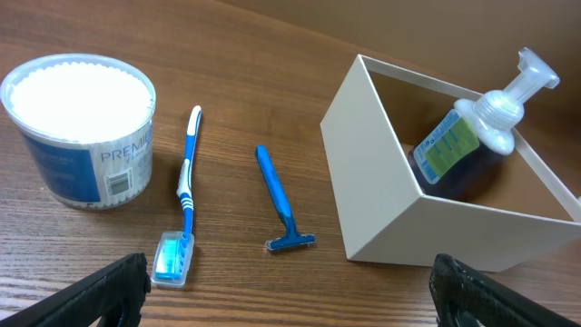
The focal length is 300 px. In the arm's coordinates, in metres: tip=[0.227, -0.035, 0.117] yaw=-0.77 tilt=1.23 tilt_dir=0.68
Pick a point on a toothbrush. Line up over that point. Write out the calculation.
Toothbrush: pixel (174, 253)
Spot straight below the gripper: below the picture
Error right in the picture: about -0.043 m
Error up in the picture: about 0.054 m
Picture right, in the arm's axes = (cos(yaw), sin(yaw)) = (cos(-0.77), sin(-0.77)) = (0.718, -0.696)
Picture up, in the arm's axes = (-sin(yaw), cos(yaw)) = (0.696, 0.718)
Move = error right * picture right + error up * picture up = -0.043 * (0.718, -0.696) + 0.054 * (0.696, 0.718) = (0.007, 0.069) m
Target = tip + move = (0.227, -0.035) + (0.007, 0.069) = (0.234, 0.034) m
Distance to move = sqrt(0.007^2 + 0.069^2) = 0.069 m
Already lined up (within 0.02 m)? 0.069 >= 0.02, so no
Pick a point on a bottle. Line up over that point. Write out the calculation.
Bottle: pixel (468, 143)
Spot straight below the gripper: below the picture
Error right in the picture: about 0.214 m
Error up in the picture: about 0.186 m
Picture right, in the arm's axes = (cos(yaw), sin(yaw)) = (cos(-0.77), sin(-0.77)) = (0.718, -0.696)
Picture up, in the arm's axes = (-sin(yaw), cos(yaw)) = (0.696, 0.718)
Move = error right * picture right + error up * picture up = 0.214 * (0.718, -0.696) + 0.186 * (0.696, 0.718) = (0.283, -0.015) m
Target = tip + move = (0.227, -0.035) + (0.283, -0.015) = (0.510, -0.050) m
Distance to move = sqrt(0.283^2 + (-0.015)^2) = 0.283 m
Already lined up (within 0.02 m)? 0.283 >= 0.02, so no
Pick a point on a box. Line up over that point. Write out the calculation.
Box: pixel (511, 222)
Spot straight below the gripper: below the picture
Error right in the picture: about 0.195 m
Error up in the picture: about 0.082 m
Picture right, in the arm's axes = (cos(yaw), sin(yaw)) = (cos(-0.77), sin(-0.77)) = (0.718, -0.696)
Picture up, in the arm's axes = (-sin(yaw), cos(yaw)) = (0.696, 0.718)
Move = error right * picture right + error up * picture up = 0.195 * (0.718, -0.696) + 0.082 * (0.696, 0.718) = (0.197, -0.077) m
Target = tip + move = (0.227, -0.035) + (0.197, -0.077) = (0.424, -0.112) m
Distance to move = sqrt(0.197^2 + (-0.077)^2) = 0.212 m
Already lined up (within 0.02 m)? 0.212 >= 0.02, so no
